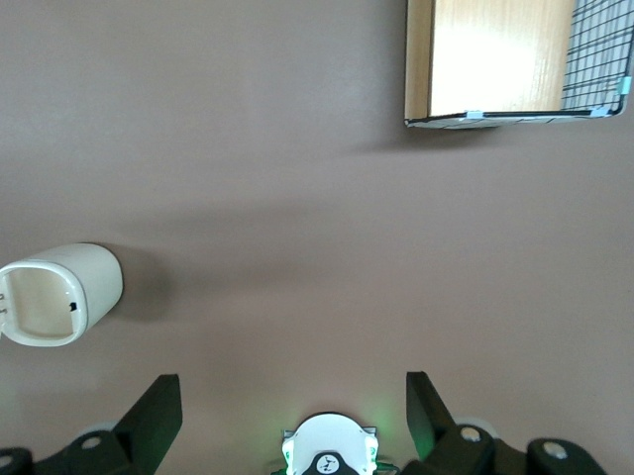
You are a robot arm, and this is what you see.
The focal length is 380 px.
Of the wooden box at (515, 59) and the trash can at (54, 293), which lies nearer to the camera? wooden box
In this photo, does the point at (273, 35) lie less than 300 mm from the point the shot was taken from? No
What's the camera's distance to the point at (218, 386), in mm? Roughly is fine. 734
Which object has the greater depth, the point at (608, 378) or the point at (432, 401)? point at (608, 378)
Estimate how far from the lens the point at (573, 77) is. I need it in mm. Roughly is fine. 436
What's the z-distance of the point at (83, 229) from the camera, in mm? Roughly is fine. 656
Compute the depth of the point at (20, 66) in camera coordinates. I need it in mm. Roughly is fine. 590
